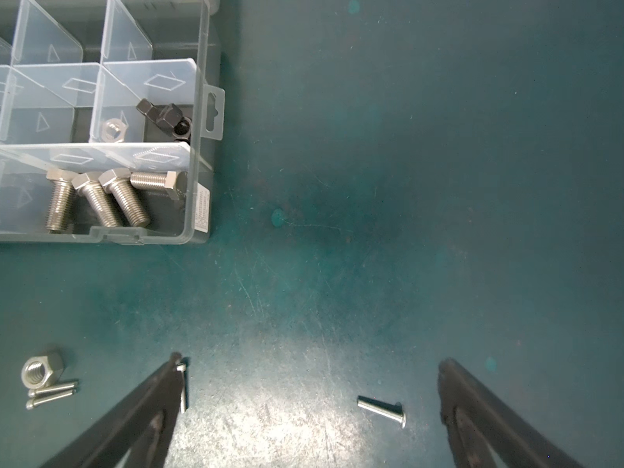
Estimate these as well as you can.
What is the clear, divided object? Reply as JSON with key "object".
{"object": "plastic compartment organizer box"}
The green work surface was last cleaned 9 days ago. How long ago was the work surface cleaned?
9 days ago
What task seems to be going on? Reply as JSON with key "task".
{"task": "sorting loose hardware into an organizer"}
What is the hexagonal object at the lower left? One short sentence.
It is a metal hex nut.
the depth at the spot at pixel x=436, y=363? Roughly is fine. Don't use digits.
Twenty-two centimetres.
